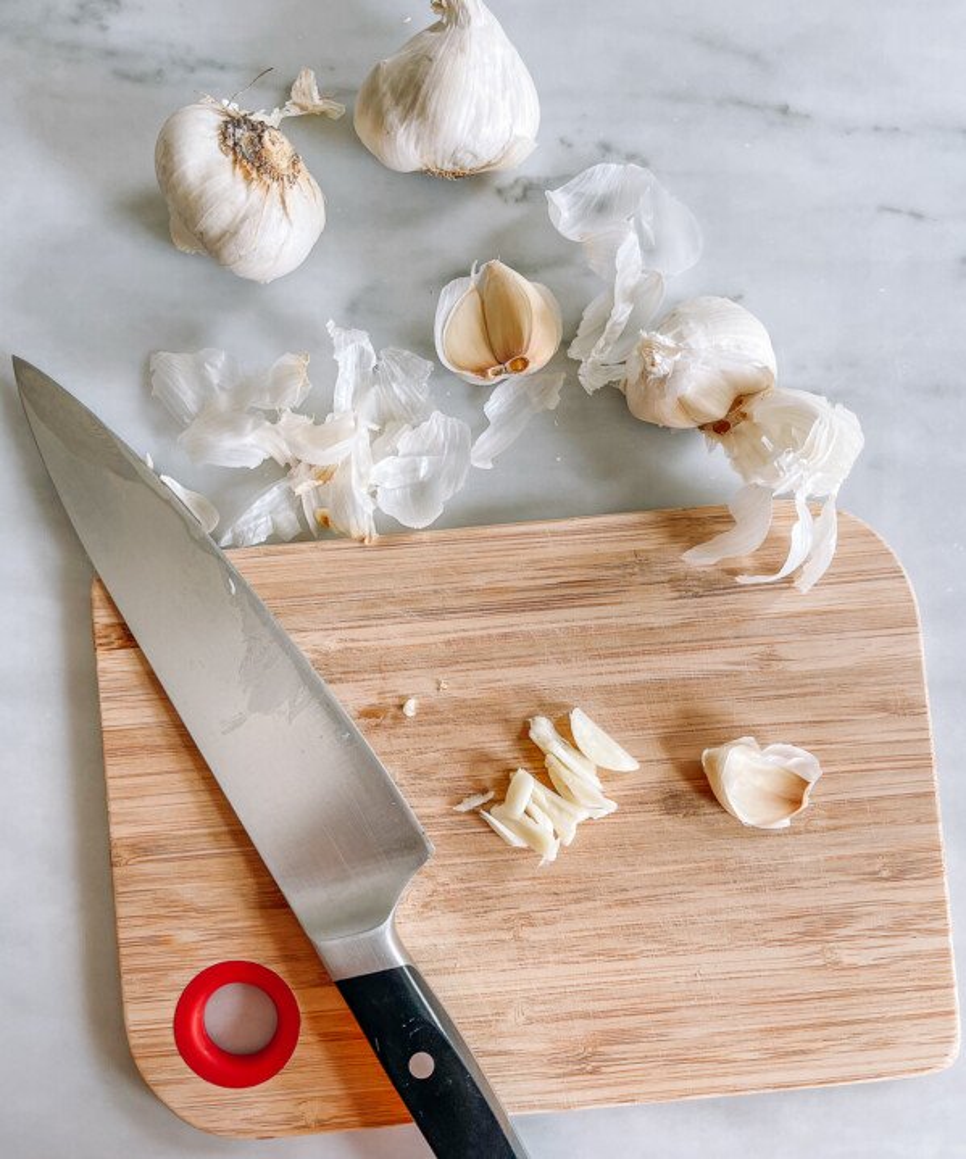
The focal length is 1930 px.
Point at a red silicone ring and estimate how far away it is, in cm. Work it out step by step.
Position in the image: (213, 1053)
Edge pixels: (187, 1063), (287, 985)
Size in the image = √((287 - 187)² + (1063 - 985)²) = 127 px
Actual size ≈ 3.9 cm
Distance = focal length · actual size / size in the image = 1930 · 3.9 / 127 = 59.3 cm
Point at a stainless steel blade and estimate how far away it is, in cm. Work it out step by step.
Position in the image: (237, 689)
Edge pixels: (20, 360), (397, 955)
Size in the image = √((397 - 20)² + (955 - 360)²) = 704 px
Actual size ≈ 21.7 cm
Distance = focal length · actual size / size in the image = 1930 · 21.7 / 704 = 59.5 cm
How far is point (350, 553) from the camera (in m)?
0.611
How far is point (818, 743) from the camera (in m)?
0.612
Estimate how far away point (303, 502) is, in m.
0.615
